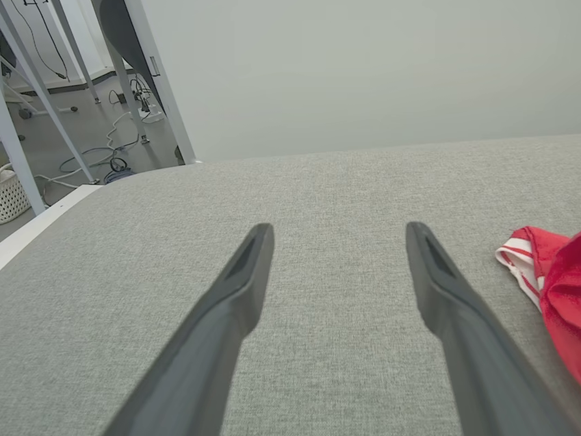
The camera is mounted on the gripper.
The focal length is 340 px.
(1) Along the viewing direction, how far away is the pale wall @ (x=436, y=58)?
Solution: 0.544 metres.
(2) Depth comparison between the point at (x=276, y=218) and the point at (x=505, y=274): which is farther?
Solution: The point at (x=276, y=218).
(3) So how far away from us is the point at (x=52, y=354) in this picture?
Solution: 0.241 metres.
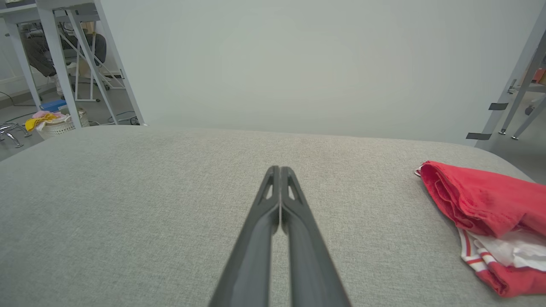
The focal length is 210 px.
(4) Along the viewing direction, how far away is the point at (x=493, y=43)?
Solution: 0.469 metres.
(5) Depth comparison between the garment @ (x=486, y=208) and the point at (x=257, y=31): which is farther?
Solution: The point at (x=257, y=31).
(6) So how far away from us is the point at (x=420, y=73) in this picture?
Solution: 0.544 metres.
